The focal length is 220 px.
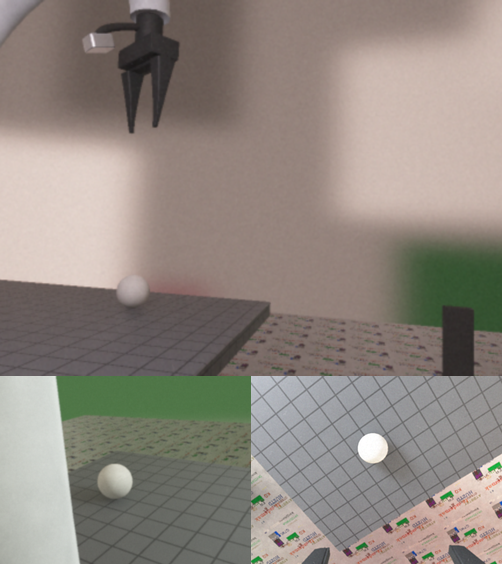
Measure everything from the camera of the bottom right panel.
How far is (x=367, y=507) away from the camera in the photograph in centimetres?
48.4

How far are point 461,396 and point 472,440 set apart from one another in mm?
89

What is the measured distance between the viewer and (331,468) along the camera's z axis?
0.45 metres

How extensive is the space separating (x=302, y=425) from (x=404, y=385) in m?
0.21

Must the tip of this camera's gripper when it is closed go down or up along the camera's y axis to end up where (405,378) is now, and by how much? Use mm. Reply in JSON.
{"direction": "up", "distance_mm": 221}

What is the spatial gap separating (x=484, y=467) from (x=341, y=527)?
3.997 ft

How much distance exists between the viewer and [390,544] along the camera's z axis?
159.0cm

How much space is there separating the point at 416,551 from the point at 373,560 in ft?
1.08

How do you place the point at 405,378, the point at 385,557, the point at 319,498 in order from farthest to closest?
1. the point at 385,557
2. the point at 319,498
3. the point at 405,378

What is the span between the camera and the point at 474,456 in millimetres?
453

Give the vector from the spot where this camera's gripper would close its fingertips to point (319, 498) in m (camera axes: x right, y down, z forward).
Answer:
(-0.133, 0.011, 0.335)

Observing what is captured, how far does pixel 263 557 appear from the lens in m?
1.60

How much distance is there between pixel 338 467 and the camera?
45.3 centimetres

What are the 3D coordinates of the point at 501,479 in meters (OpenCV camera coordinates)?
(0.832, 0.061, 1.447)

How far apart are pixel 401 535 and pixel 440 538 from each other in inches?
11.24

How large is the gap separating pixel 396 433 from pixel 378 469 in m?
0.08

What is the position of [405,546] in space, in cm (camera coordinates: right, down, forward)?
(21.7, 56.6, 159.7)

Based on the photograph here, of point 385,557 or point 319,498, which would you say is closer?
point 319,498

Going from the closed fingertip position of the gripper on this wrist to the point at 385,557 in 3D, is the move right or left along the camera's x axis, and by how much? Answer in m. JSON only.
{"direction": "right", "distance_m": 0.056}

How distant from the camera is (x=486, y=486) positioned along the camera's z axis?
1.46 metres

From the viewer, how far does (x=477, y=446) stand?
1.465 feet

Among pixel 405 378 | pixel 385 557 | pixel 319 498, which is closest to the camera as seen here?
pixel 405 378

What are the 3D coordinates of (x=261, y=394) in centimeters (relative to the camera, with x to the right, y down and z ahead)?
(-21.6, -14.3, 40.4)

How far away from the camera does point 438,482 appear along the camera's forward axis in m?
0.47

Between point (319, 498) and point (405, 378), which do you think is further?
point (319, 498)
